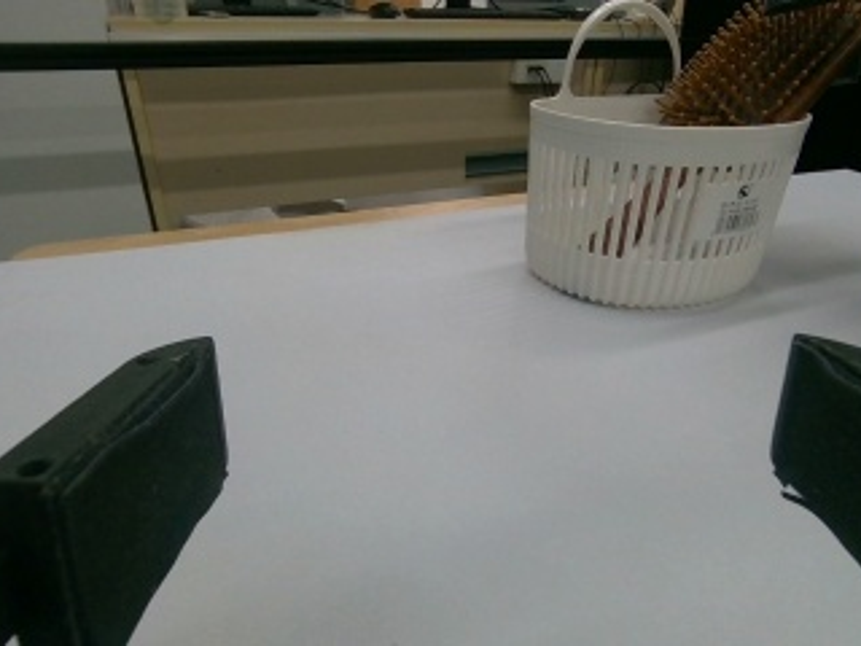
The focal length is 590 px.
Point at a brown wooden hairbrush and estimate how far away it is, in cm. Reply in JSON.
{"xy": [760, 74], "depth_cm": 33.6}
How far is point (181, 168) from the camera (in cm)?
132.9
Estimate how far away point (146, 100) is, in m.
1.24
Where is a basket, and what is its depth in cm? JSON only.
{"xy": [657, 195], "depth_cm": 29.6}
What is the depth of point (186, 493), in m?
0.08
